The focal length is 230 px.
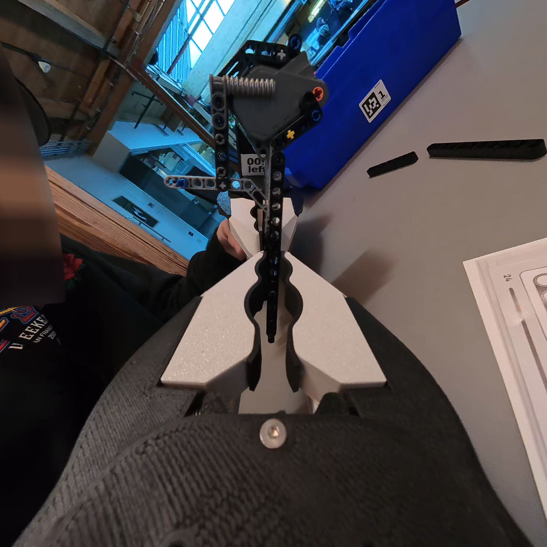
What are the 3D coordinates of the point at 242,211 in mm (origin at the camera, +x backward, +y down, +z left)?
(-216, -59, 30)

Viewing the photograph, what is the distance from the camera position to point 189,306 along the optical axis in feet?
0.292

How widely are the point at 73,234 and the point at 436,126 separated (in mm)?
920

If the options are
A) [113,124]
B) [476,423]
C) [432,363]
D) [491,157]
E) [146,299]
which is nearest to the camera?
[476,423]

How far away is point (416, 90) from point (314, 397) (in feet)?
1.375

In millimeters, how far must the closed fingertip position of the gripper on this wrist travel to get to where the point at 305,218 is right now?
203

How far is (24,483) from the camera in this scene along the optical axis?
18.2cm

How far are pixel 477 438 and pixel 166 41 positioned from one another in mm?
6364

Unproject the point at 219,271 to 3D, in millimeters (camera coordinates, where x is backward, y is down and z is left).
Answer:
(-339, -2, 79)

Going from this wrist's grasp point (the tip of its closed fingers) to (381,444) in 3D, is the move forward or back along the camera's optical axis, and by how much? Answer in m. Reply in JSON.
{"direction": "back", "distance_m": 0.105}

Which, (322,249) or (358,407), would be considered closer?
(358,407)

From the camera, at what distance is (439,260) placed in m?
0.143

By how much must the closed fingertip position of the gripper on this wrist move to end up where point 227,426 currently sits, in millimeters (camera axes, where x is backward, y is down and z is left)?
(102, 48, 10)

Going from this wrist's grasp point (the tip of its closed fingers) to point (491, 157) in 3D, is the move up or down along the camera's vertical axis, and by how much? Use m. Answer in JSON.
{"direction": "up", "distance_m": 0.066}

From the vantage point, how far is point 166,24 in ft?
12.339

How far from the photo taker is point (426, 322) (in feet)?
0.417

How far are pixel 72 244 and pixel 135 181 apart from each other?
5.502m

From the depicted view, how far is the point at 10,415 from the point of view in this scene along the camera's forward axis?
19.7 centimetres

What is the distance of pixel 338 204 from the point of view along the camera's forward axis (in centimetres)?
28.7

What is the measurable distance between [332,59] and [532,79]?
38.2cm

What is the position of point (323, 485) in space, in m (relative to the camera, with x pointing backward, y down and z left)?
(-0.043, 0.039, -0.009)

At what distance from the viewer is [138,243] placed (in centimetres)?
82.4

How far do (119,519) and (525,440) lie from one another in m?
0.120

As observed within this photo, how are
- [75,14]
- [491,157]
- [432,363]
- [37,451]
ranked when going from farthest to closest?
[75,14], [37,451], [491,157], [432,363]

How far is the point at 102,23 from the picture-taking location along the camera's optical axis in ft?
11.039

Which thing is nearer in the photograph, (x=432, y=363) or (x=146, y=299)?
(x=432, y=363)

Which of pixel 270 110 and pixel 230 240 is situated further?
pixel 230 240
